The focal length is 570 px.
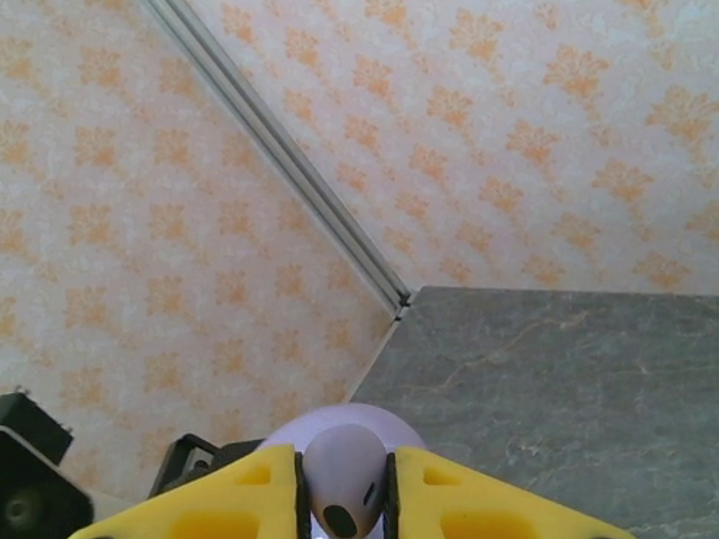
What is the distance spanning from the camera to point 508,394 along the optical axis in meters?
0.659

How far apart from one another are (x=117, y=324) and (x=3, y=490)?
593mm

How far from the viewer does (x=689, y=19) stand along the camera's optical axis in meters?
0.414

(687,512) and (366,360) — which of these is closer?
(687,512)

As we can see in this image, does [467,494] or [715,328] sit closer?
[467,494]

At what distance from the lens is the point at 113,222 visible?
677 millimetres

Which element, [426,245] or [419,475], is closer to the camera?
[419,475]

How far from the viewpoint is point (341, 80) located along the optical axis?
66.4 centimetres

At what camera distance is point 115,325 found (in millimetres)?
679

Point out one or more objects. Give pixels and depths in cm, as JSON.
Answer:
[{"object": "pale purple earbud", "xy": [346, 477], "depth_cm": 7.9}]

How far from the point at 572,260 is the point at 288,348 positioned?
0.412m

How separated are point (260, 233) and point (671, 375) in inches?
20.98

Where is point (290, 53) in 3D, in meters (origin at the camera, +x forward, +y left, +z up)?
(0.676, 0.082, 0.259)

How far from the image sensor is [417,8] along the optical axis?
533mm

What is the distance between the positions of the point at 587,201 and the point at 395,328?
0.366 m

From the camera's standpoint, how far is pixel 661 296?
63.1 cm

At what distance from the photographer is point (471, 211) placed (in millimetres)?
712

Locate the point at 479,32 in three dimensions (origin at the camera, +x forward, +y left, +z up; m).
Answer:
(0.517, -0.109, 0.216)
